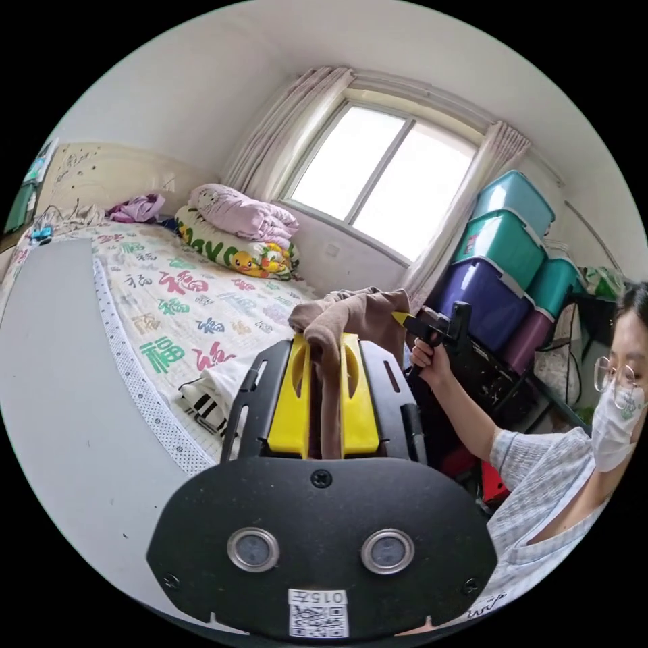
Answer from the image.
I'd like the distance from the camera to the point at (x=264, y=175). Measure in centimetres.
Depth: 140.6 cm.
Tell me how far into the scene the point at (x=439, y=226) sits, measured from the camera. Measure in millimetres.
I'd say 1111 mm.
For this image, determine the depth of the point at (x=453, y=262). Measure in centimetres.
Roughly 105.9 cm from the viewpoint.
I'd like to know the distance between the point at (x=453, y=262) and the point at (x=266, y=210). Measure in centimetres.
Roughly 127.3 cm in a straight line.
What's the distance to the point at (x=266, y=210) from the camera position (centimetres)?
That's 103.2 cm.
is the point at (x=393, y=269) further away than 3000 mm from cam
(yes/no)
no
